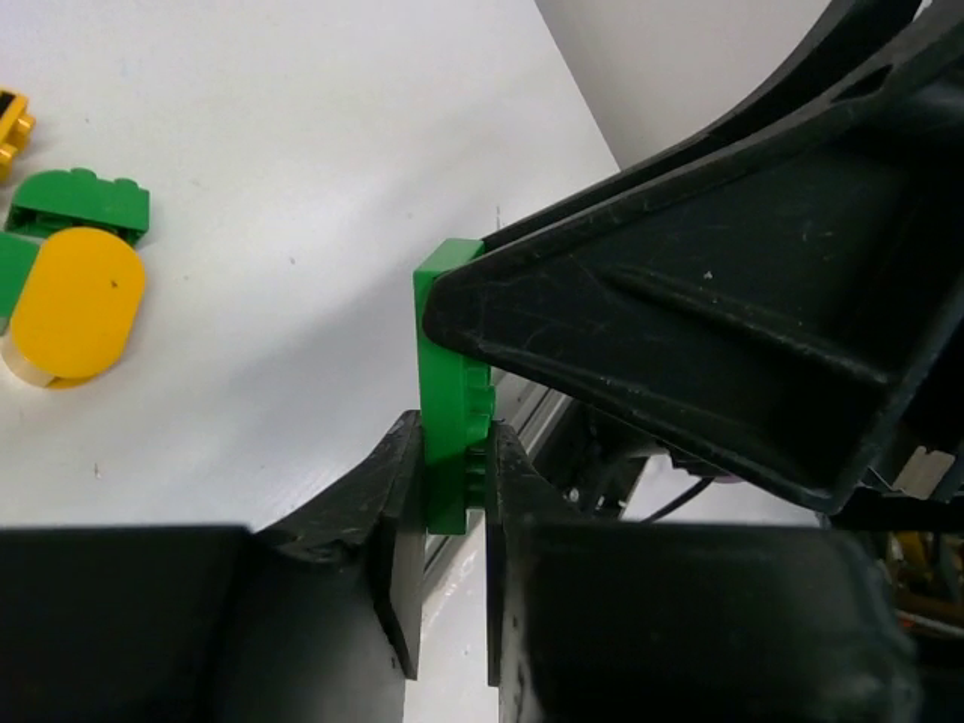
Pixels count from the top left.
Q1. State whether the yellow rounded brick at 76,312 lies to the right or left of the green lego at 454,380 as seen in the image.
A1. left

Q2. If someone dragged the yellow rounded brick at 76,312 to the green lego at 454,380, would that drag bring the object closer to the camera or farther from it?
A2. closer

